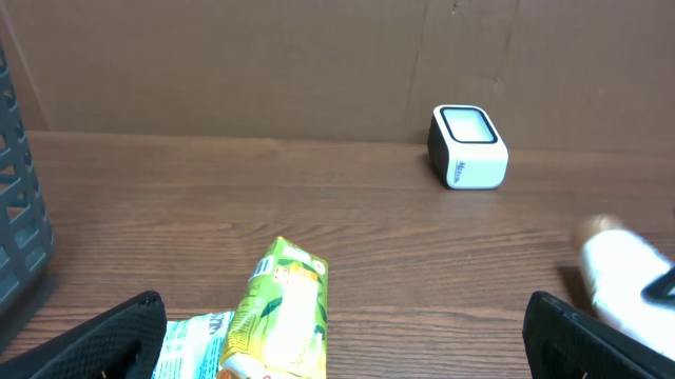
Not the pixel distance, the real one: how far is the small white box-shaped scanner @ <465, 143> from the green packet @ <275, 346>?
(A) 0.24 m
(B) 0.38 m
(B)

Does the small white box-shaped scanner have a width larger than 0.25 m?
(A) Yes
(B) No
(B)

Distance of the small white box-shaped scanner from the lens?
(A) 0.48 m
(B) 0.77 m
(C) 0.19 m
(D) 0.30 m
(A)

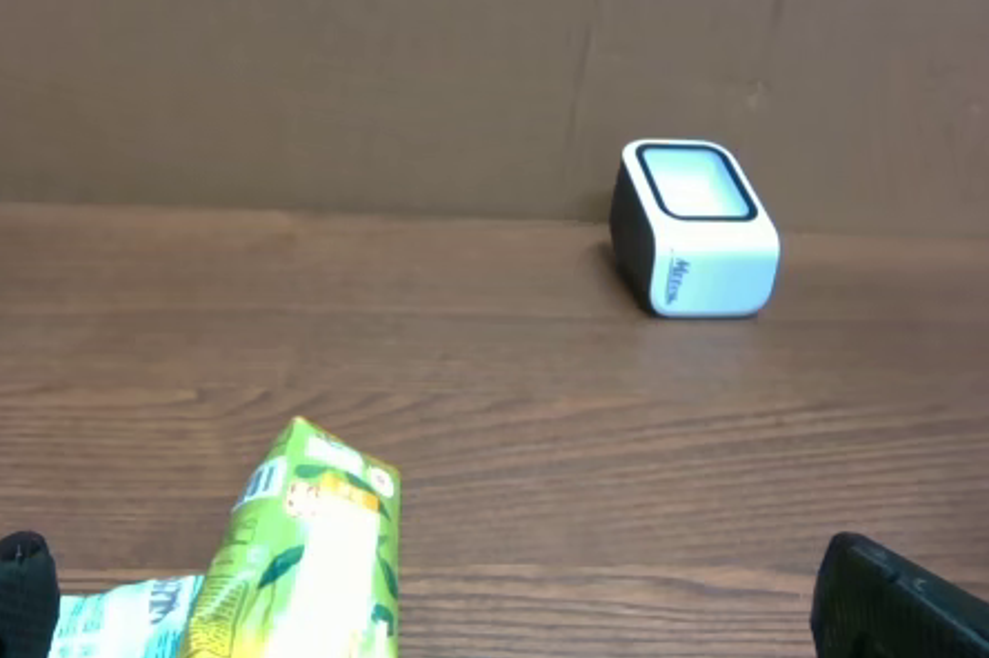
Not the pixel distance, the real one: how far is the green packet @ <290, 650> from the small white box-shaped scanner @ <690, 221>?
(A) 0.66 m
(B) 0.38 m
(B)

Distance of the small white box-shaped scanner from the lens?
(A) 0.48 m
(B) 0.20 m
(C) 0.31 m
(A)

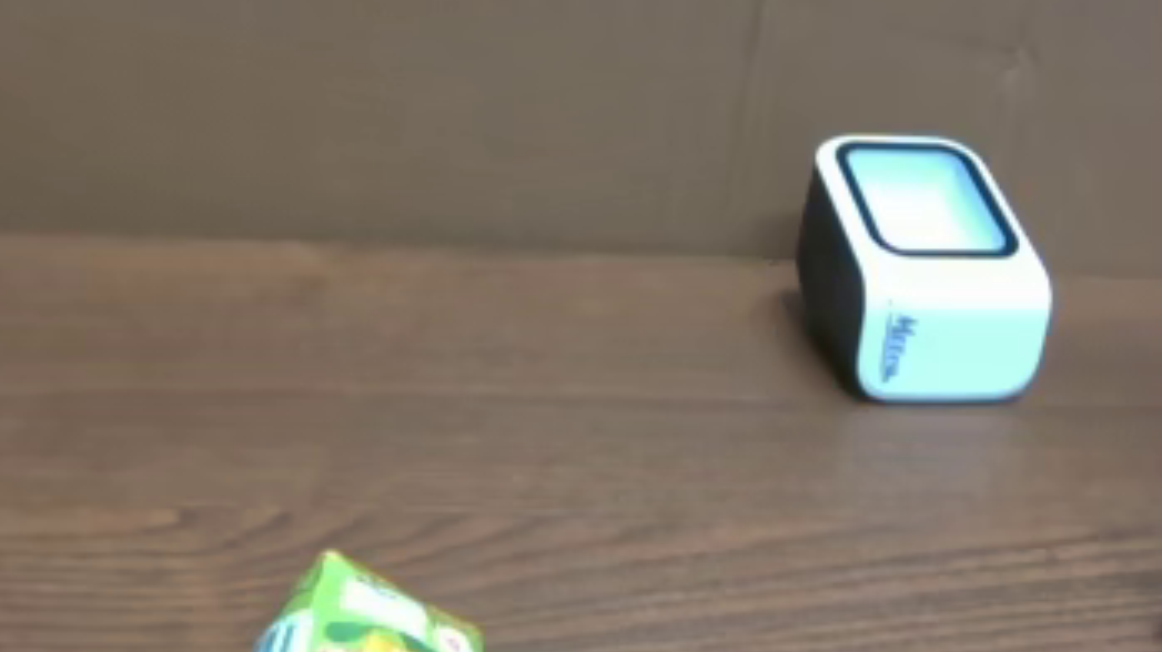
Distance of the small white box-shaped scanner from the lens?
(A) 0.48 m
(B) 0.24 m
(A)

